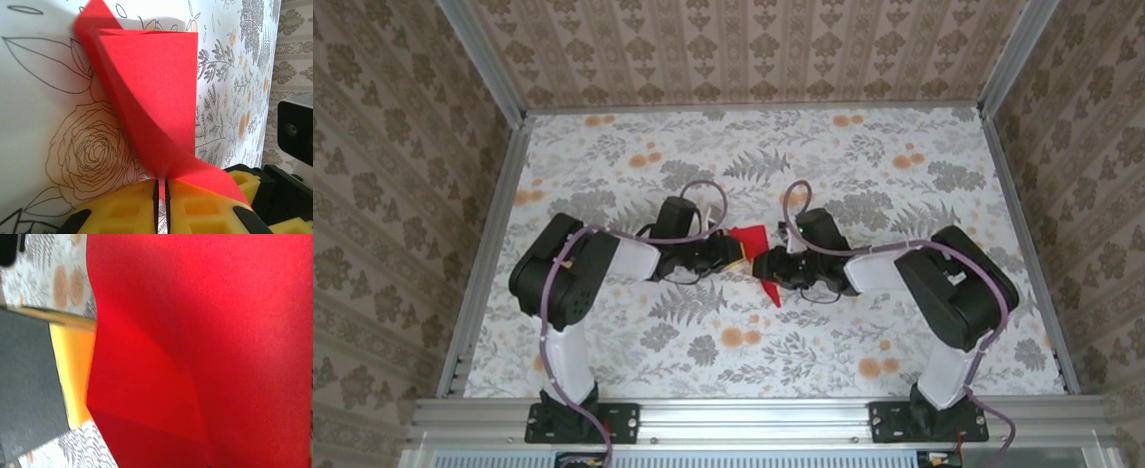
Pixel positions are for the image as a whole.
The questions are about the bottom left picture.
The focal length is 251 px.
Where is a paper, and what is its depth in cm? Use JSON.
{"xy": [222, 327], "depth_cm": 8.4}
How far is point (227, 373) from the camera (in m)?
0.085
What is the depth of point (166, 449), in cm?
8.6
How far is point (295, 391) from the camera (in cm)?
7.3
